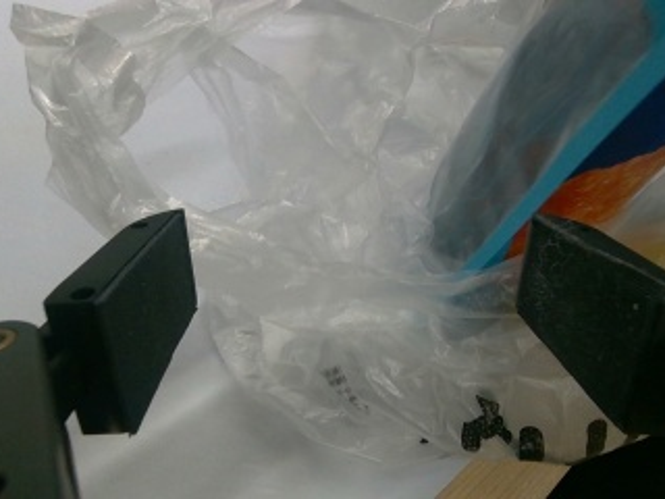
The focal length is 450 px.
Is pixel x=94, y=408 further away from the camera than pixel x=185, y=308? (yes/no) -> No
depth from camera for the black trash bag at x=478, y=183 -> Black trash bag not found
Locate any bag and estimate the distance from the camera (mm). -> x=302, y=258, 197mm
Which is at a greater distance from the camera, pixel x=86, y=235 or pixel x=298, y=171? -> Pixel x=298, y=171
